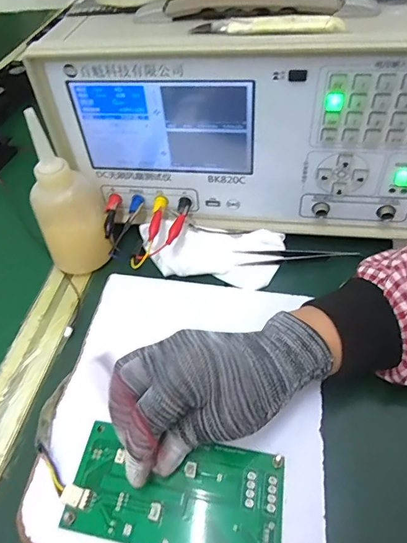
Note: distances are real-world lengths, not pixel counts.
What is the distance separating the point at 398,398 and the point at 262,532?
0.153m

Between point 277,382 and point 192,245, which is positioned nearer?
point 277,382

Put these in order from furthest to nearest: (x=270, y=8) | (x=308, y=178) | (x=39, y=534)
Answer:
(x=308, y=178), (x=270, y=8), (x=39, y=534)

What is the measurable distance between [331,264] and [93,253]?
23.0cm

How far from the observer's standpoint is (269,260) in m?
0.400

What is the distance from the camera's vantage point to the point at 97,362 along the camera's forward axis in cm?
33.9

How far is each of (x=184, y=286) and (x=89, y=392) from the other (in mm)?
122

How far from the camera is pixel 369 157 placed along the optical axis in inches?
13.42

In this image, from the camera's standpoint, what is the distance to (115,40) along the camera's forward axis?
304mm

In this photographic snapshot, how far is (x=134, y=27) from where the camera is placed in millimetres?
323

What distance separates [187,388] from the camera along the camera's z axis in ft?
0.812

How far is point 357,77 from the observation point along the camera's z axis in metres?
0.291

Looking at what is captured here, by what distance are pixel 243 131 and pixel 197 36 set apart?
0.272 ft

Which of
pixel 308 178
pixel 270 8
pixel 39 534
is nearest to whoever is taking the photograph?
pixel 39 534

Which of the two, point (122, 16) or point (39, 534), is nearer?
point (39, 534)

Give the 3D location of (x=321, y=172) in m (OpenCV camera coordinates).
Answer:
(0.105, -0.088, 0.359)

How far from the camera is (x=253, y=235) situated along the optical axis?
0.417m

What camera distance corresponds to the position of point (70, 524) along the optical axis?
0.865 feet

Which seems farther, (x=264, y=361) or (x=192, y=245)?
(x=192, y=245)

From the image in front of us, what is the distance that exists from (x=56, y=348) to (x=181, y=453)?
0.523ft

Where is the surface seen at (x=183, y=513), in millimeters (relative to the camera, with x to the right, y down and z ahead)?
(-13, 151, 268)

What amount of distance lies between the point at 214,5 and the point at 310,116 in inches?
4.63

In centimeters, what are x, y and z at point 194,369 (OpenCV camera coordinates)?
(-0.5, 5.7, 24.6)
